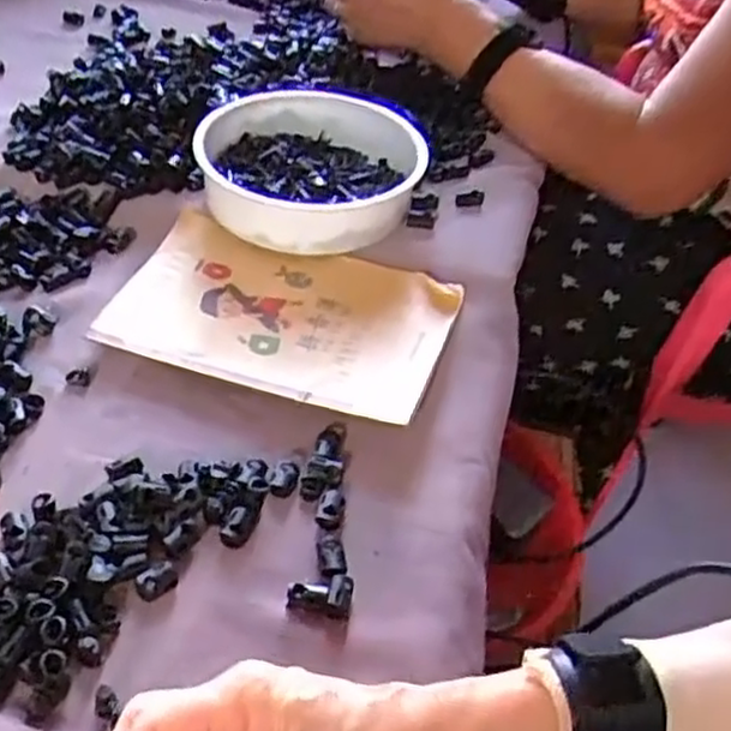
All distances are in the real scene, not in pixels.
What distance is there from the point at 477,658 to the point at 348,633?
0.067 metres

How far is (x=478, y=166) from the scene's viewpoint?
684mm

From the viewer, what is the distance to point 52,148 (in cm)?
61.4

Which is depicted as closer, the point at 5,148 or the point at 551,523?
the point at 5,148

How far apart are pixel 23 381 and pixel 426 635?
274 millimetres

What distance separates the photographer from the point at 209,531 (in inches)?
16.47

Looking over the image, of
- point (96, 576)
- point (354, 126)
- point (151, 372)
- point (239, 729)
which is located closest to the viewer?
point (239, 729)

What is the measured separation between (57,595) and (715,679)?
27.8 centimetres

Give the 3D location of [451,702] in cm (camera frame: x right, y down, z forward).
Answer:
(3.2, 12.8, 31.2)

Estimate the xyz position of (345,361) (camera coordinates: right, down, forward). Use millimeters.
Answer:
(-13, -2, 504)

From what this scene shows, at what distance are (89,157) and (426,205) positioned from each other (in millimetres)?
254

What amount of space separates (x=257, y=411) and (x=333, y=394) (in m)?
0.045

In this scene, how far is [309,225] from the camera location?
55.2 cm

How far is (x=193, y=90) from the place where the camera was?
0.654 m

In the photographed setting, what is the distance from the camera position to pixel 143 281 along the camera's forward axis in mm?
548

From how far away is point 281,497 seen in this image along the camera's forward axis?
17.40 inches

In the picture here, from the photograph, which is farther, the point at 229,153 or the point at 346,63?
the point at 346,63

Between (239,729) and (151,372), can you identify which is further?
(151,372)

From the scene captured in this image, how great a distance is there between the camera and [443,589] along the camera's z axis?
0.417m

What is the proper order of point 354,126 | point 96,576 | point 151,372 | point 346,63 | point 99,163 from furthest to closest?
point 346,63, point 354,126, point 99,163, point 151,372, point 96,576

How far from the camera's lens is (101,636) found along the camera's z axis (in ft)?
1.189

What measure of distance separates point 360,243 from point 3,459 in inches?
10.97

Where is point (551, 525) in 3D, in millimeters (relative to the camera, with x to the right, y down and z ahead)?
(150, 131, 691)
